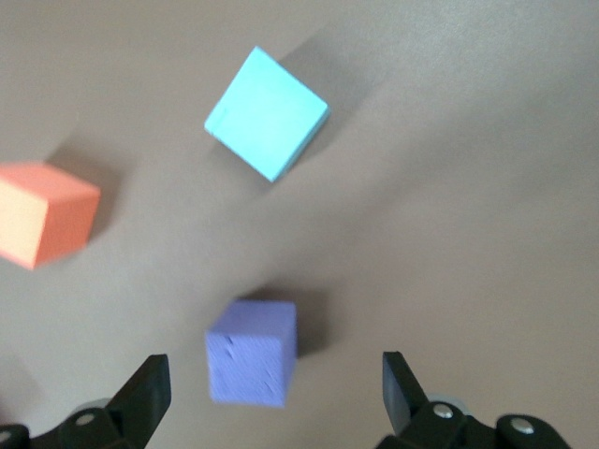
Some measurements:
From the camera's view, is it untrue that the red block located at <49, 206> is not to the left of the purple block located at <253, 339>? yes
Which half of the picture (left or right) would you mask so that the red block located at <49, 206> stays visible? right
